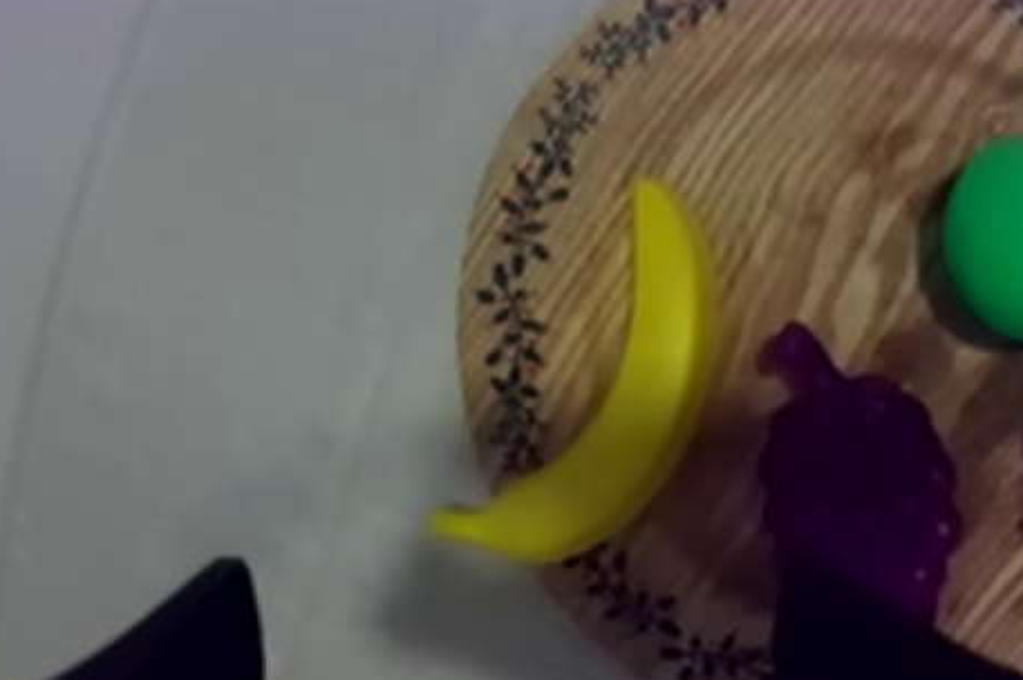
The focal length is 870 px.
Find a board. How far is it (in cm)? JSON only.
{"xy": [809, 130], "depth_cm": 30.0}
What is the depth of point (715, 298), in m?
0.302
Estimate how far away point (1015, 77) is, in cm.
26.9
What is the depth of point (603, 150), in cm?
31.7
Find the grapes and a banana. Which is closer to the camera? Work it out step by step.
Grapes: pixel (853, 466), depth ≈ 26.2 cm
Banana: pixel (618, 410), depth ≈ 29.6 cm
Comparison: 26.2 < 29.6
Closer to the camera: grapes
